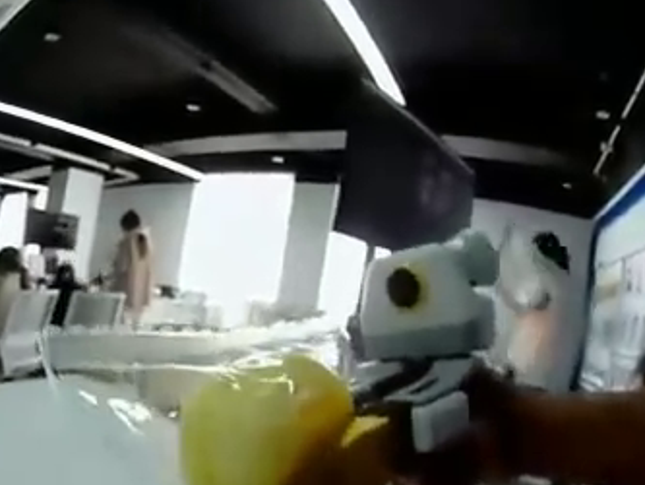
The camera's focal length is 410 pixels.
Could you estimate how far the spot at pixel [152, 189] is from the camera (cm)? Estimated at 441.6 centimeters.
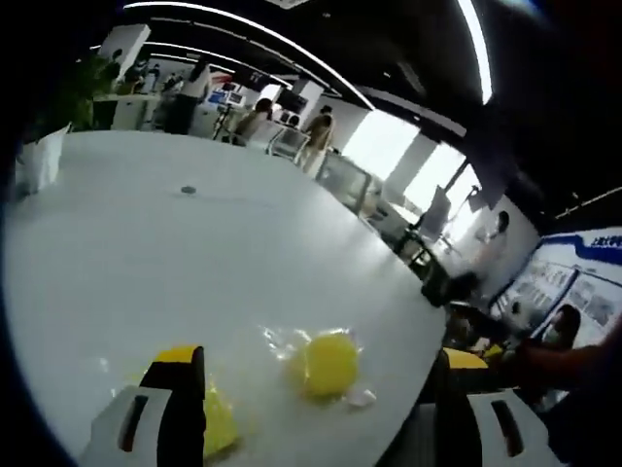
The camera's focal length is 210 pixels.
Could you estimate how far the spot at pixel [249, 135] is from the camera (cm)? Estimated at 183.5 centimeters.
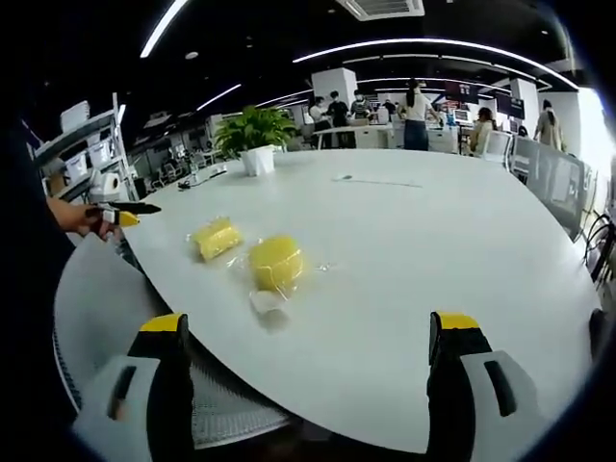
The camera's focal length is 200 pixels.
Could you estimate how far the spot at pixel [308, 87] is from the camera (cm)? Estimated at 469.5 centimeters.
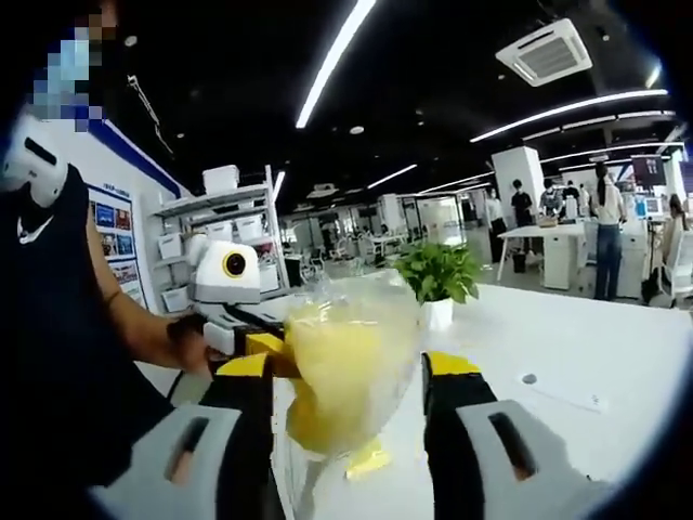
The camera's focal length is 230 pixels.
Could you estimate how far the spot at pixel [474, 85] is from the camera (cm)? Estimated at 186.7 centimeters.
